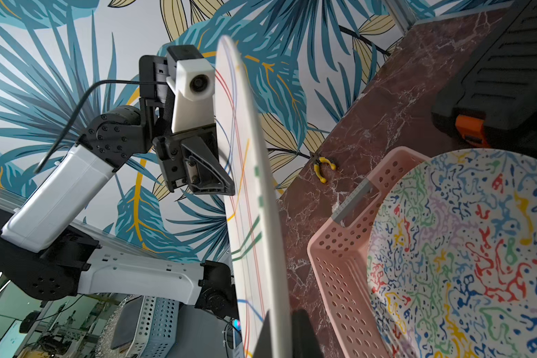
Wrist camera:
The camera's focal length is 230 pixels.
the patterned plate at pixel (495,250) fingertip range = 222 mm
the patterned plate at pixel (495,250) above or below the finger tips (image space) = above
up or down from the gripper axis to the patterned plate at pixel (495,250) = down
